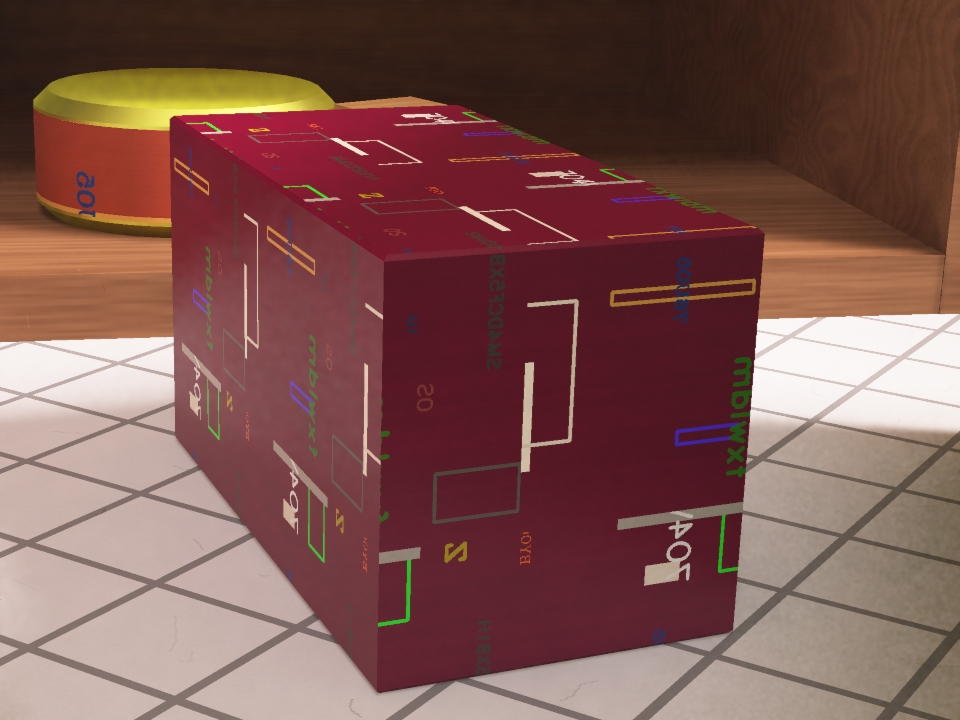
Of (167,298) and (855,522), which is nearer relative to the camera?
(855,522)

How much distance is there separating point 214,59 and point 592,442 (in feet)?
1.54

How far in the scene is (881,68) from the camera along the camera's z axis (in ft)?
1.75

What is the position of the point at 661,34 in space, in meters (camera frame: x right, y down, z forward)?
(0.074, -0.132, 0.734)

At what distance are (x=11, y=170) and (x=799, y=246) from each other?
0.25 meters

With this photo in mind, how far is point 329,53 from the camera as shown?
72.4 cm

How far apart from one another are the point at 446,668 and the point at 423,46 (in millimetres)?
482

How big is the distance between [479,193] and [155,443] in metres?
0.12

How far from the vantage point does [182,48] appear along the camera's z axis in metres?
0.71

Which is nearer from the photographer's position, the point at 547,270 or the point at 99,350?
the point at 547,270

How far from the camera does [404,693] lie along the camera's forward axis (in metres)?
0.28

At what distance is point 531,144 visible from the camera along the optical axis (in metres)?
0.35

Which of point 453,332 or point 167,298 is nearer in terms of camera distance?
point 453,332

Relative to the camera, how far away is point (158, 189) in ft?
1.58

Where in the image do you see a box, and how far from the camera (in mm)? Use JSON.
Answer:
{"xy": [464, 383], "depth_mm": 269}

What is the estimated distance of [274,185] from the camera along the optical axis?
0.30m

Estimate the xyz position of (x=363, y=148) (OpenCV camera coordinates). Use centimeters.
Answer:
(-2.2, -3.9, 33.7)

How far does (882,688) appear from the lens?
0.941 ft
